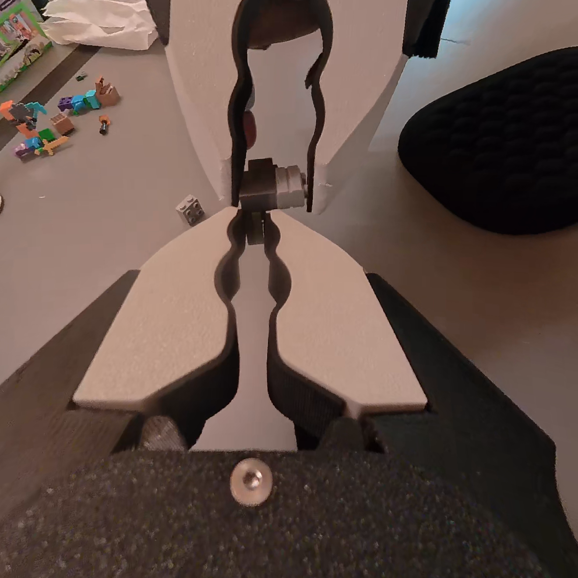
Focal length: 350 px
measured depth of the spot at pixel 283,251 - 4 inches
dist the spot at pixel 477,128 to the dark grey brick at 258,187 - 8 inches
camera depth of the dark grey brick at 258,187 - 5 inches
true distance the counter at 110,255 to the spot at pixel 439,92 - 12 inches
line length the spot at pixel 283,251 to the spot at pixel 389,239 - 6 inches
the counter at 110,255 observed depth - 10 inches
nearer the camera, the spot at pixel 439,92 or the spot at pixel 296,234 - the spot at pixel 296,234
